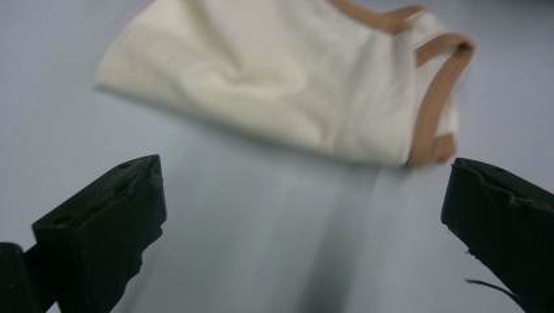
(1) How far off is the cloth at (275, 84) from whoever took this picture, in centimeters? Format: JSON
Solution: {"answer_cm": 19.6}
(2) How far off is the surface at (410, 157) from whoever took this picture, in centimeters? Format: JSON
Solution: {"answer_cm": 16.3}
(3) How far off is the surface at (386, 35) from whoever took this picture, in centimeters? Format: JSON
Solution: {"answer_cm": 21.0}
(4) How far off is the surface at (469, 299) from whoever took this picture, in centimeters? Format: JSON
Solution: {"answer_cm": 13.5}
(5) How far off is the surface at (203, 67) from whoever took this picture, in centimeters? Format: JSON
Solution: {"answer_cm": 20.6}
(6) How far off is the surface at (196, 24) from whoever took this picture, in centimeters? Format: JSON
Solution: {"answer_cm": 22.5}
